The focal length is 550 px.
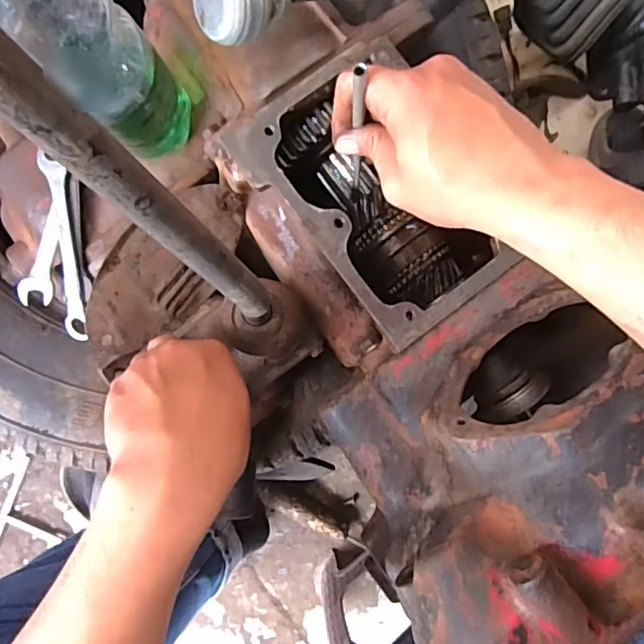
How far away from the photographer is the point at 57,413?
1.834 ft

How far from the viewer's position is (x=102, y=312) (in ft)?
1.326

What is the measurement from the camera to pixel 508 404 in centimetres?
44.1

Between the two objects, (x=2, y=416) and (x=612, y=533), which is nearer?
(x=612, y=533)

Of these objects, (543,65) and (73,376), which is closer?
(73,376)

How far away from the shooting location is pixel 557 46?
0.583 metres

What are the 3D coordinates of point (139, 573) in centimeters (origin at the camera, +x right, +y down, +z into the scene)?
(-8.5, 11.7, 25.1)

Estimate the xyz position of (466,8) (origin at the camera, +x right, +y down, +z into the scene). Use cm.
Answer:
(13.0, -28.2, 49.9)

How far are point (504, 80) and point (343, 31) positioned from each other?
0.182m

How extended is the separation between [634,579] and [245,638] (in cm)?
63.0

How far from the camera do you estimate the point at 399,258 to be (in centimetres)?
45.7

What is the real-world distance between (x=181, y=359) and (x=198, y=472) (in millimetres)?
75

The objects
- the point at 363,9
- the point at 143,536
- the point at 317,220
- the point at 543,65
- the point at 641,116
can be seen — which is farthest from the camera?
the point at 543,65

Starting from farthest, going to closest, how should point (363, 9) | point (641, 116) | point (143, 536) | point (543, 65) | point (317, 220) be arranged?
point (543, 65), point (641, 116), point (363, 9), point (317, 220), point (143, 536)

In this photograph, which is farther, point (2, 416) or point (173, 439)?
point (2, 416)

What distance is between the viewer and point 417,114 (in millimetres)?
289

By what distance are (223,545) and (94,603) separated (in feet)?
1.195

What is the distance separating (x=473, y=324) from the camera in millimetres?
408

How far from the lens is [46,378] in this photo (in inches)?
21.91

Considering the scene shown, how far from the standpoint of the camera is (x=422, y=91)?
0.951 feet

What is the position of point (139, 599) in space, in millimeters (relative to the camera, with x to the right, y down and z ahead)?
(-85, 129, 250)

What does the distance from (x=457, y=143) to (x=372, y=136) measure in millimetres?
66

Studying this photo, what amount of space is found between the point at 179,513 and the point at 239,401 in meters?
0.077
